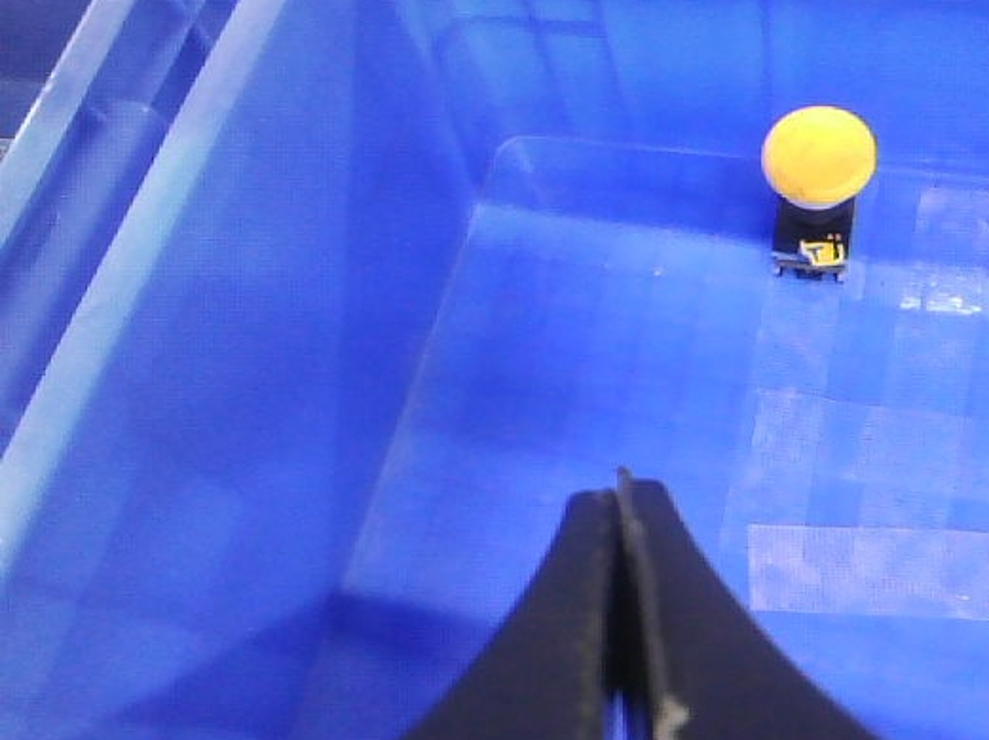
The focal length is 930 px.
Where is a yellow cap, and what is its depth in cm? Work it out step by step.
Location: (821, 152)
Endpoints: (762, 157), (876, 157)
Span in pixels = 876 − 762 = 114 px
True span ≈ 3.8 cm
Depth = focal length × true span / span in pixels = 930 × 3.8 / 114 = 31.0 cm
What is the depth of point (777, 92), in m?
0.37
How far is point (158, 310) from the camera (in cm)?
25.2
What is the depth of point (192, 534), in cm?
27.4
